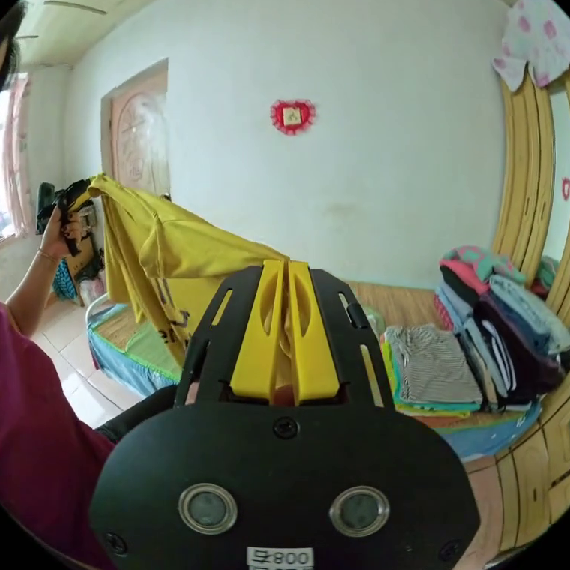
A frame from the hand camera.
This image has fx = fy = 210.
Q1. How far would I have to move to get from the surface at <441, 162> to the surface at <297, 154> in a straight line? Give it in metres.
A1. About 0.886 metres apart.

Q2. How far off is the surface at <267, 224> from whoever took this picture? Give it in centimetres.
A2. About 139.8 centimetres.

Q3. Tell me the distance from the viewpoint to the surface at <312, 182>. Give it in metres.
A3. Its depth is about 1.185 metres.

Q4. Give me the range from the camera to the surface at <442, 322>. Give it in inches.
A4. Roughly 38.1 inches.

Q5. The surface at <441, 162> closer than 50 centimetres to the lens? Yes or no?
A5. no

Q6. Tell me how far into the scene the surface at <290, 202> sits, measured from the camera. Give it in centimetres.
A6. That's 128.1 centimetres.

